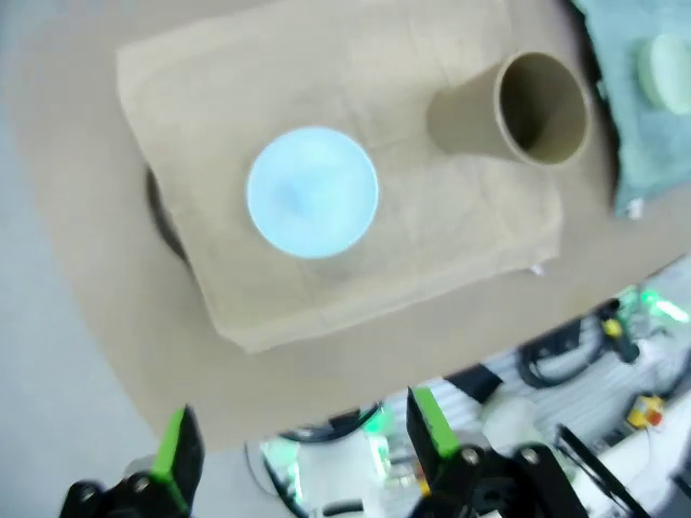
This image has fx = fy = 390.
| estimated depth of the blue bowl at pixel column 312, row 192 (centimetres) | 34.9 |
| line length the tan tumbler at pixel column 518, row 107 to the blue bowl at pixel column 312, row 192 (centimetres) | 20.2 |
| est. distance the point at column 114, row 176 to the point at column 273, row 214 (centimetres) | 18.5 |
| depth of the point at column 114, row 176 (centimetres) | 36.0 |
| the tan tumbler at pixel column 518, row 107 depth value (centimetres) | 30.0 |
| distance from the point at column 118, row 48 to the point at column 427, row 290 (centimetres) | 43.6 |
